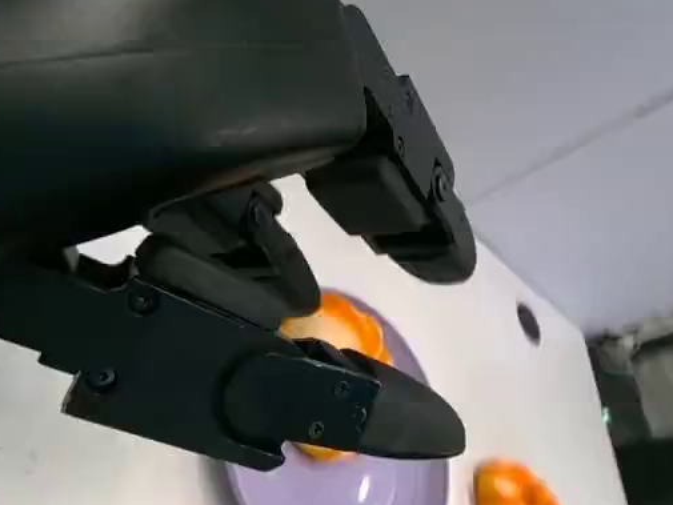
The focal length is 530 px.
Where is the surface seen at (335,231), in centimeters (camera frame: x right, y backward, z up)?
(0.0, -46.3, 1.8)

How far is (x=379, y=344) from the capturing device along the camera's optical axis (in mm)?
348

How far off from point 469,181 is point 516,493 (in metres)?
0.353

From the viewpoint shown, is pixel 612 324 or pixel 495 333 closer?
pixel 495 333

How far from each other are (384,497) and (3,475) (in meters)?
0.225

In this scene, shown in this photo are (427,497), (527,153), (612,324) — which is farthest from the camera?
(612,324)

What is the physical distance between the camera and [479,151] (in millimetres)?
585

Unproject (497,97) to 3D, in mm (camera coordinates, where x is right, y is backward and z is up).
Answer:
(164, -531, 158)

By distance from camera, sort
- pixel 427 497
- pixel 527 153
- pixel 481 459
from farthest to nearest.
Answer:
pixel 527 153, pixel 481 459, pixel 427 497

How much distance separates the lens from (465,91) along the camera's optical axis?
1.731 ft

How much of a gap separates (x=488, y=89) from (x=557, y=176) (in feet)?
0.476

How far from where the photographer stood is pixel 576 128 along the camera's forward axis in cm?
54.5

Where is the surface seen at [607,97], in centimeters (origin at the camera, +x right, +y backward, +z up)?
(27.1, -51.2, 15.6)

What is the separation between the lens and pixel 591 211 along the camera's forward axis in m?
0.623

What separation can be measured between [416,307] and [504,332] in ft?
0.561

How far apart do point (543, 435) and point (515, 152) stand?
0.320m

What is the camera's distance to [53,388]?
24.9cm

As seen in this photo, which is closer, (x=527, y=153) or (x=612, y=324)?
(x=527, y=153)

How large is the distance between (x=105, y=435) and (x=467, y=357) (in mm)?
365

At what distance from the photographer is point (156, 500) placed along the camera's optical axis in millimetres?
256

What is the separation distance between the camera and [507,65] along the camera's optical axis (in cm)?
50.3

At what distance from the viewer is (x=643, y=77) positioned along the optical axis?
496mm

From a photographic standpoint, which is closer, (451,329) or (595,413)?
(451,329)
